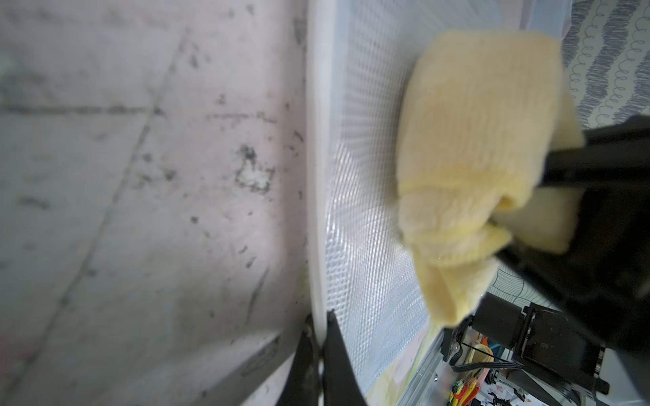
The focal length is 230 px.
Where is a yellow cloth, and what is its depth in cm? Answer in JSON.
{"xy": [484, 110], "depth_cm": 6.4}
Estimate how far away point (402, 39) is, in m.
0.077
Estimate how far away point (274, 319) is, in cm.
7.6
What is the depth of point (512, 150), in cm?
6.1
